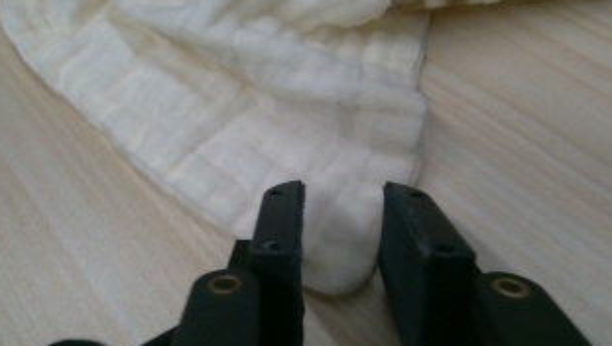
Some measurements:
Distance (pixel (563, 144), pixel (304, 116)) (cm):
7.4
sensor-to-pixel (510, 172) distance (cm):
11.8
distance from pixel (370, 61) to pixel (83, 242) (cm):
10.5
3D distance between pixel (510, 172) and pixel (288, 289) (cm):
7.8
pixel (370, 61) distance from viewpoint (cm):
13.9
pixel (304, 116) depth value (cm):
13.0
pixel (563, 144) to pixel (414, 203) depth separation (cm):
3.5
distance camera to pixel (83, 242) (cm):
12.6
